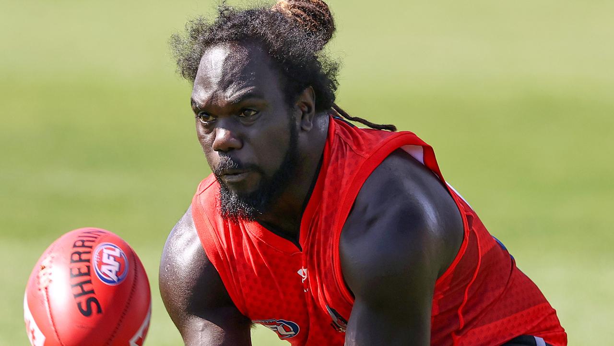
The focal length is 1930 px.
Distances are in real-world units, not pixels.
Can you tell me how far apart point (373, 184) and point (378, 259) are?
18.6 inches

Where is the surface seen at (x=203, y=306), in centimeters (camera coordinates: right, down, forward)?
(-50, 64, 928)

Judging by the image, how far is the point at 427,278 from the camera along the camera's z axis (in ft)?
26.1

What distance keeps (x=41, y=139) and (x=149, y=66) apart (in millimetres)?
10807

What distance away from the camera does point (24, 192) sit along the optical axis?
26.0 meters

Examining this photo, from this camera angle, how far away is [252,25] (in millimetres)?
8367

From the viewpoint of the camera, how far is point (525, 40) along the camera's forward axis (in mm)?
45812

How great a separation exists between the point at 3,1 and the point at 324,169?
4522 centimetres

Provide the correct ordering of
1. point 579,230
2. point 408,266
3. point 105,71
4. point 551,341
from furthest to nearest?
point 105,71 > point 579,230 > point 551,341 > point 408,266

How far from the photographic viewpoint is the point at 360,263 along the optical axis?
791cm

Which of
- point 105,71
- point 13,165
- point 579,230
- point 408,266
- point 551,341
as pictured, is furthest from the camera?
point 105,71

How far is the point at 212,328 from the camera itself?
9273 mm

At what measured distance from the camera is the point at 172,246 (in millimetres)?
9445

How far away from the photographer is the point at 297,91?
838 cm

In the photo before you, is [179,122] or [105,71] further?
[105,71]

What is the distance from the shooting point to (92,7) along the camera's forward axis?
51.0m

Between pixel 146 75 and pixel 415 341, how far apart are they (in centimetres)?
3295

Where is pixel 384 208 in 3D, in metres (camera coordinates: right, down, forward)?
(0.32, 0.15, 8.05)

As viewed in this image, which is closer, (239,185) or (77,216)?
(239,185)

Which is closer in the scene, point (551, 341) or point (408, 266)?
point (408, 266)

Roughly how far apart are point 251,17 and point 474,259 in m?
1.50

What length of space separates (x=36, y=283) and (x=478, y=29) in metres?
38.3

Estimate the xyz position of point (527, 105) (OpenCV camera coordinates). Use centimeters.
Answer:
(405, -124, 3550)
